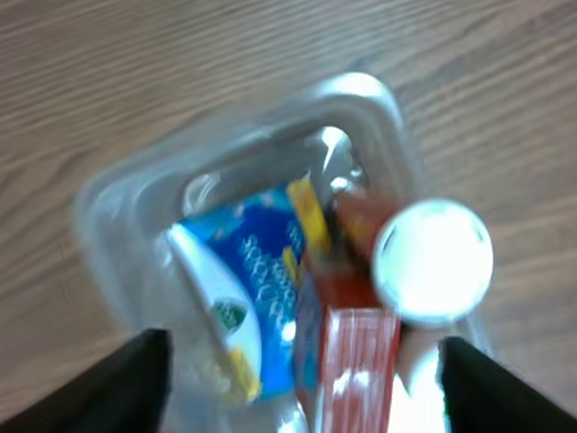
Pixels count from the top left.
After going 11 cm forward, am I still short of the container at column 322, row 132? Yes.
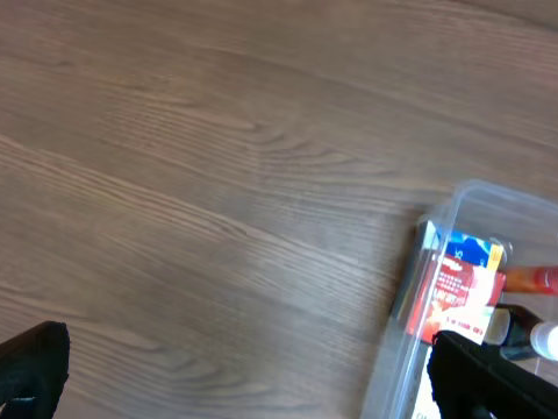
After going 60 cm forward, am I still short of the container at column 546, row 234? No.
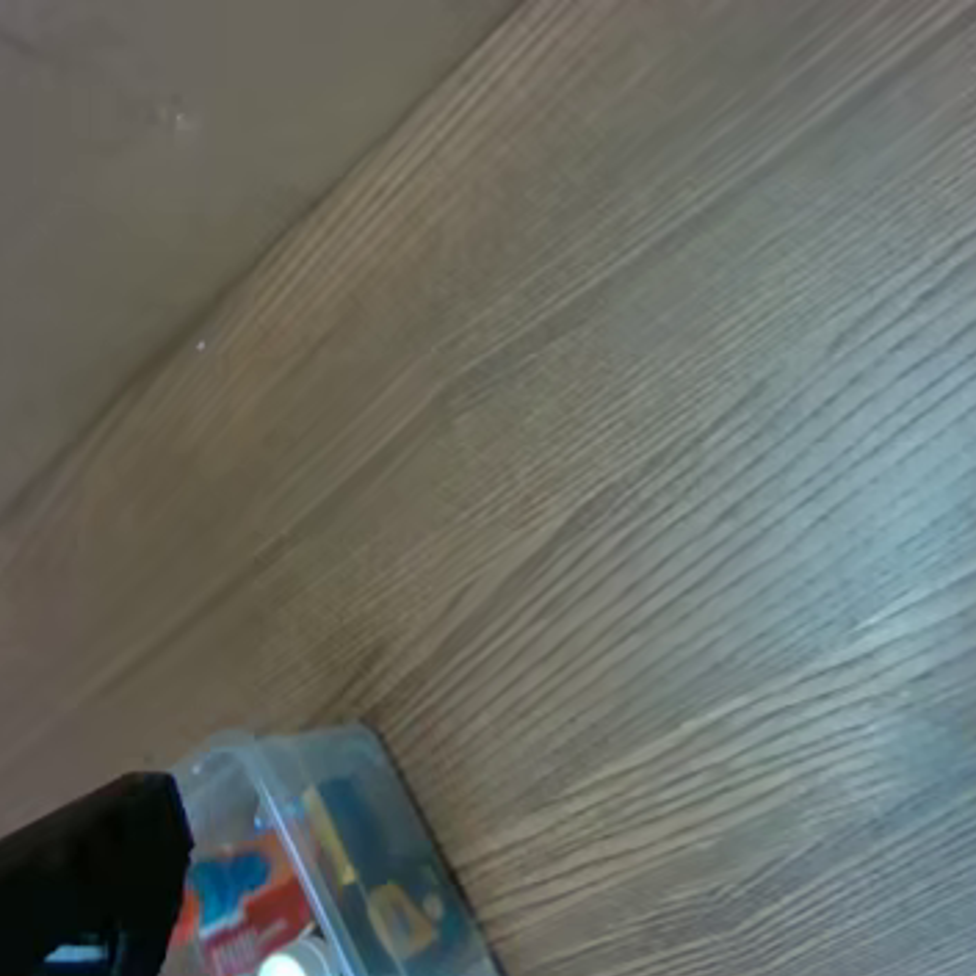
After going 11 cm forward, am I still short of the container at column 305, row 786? Yes.
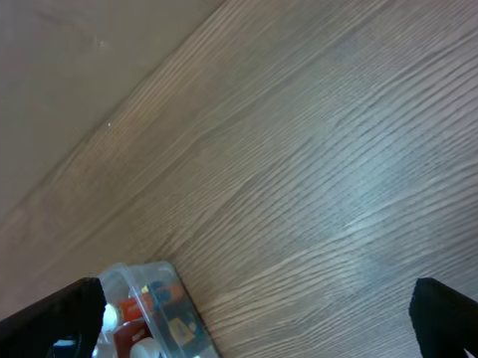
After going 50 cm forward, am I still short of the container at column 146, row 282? No.
